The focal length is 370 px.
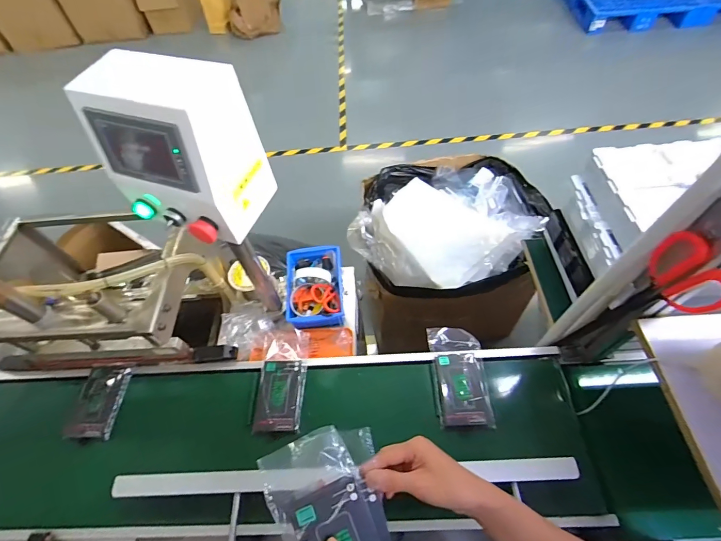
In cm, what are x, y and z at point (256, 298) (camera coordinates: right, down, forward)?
(-26.1, 6.9, 92.7)

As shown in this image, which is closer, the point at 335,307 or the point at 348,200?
the point at 335,307

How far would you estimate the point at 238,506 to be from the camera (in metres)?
0.598

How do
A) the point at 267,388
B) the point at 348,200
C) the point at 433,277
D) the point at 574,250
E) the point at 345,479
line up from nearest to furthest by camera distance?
the point at 345,479, the point at 267,388, the point at 574,250, the point at 433,277, the point at 348,200

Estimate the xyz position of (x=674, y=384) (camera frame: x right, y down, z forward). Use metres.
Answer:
(0.485, 0.176, 0.573)

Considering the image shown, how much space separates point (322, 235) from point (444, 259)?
1.618m

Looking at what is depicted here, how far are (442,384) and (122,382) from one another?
63.7 centimetres

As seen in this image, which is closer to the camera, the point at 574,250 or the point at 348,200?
the point at 574,250

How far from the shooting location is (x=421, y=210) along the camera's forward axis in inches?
45.45

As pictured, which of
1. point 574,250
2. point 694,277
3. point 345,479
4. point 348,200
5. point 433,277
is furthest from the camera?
point 348,200

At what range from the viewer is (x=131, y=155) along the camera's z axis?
0.464m

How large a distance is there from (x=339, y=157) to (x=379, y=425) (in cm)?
182.2

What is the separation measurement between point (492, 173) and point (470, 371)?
82.4 cm

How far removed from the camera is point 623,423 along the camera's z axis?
73.6 cm

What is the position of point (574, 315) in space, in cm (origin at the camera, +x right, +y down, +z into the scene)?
(43.3, 9.0, 74.9)

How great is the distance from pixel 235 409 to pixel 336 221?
1.915 metres

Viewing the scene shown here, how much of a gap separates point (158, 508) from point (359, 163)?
6.521ft

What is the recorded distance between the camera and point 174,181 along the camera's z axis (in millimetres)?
461

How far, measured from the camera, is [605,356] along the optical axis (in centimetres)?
78.1

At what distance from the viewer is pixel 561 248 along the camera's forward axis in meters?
0.845

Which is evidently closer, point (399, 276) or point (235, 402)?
point (235, 402)

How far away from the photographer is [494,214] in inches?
47.66

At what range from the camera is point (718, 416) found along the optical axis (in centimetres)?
54.6
